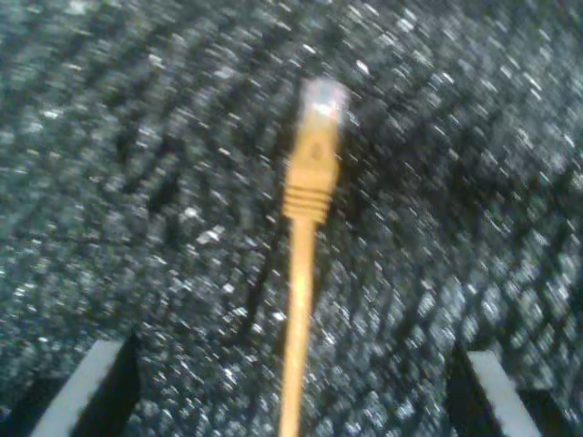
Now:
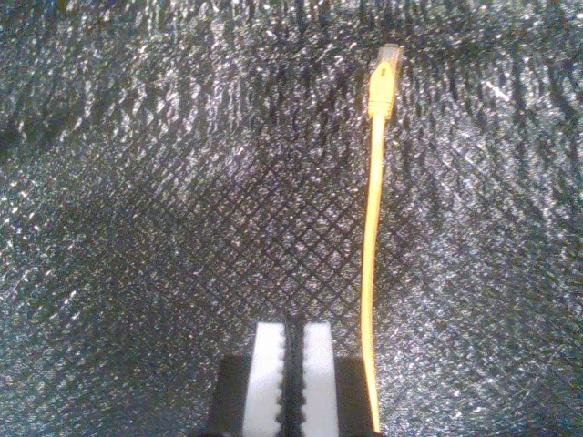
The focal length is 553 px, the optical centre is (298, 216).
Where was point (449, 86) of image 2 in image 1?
out of view
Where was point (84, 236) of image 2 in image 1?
out of view
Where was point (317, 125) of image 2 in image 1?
out of view
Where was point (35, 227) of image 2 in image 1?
out of view
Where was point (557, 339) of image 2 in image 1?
out of view
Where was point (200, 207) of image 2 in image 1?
out of view
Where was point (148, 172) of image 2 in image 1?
out of view
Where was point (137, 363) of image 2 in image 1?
out of view
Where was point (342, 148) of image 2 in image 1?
out of view
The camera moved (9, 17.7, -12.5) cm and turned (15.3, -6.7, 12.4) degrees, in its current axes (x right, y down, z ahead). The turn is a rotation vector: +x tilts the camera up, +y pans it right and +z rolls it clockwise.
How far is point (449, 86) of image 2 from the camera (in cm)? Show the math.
Same point in image 1: out of view, so can't triangulate
Estimated depth ≈ 28.5 cm
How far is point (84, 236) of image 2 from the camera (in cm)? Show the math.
Same point in image 1: out of view, so can't triangulate
Estimated depth ≈ 30.4 cm
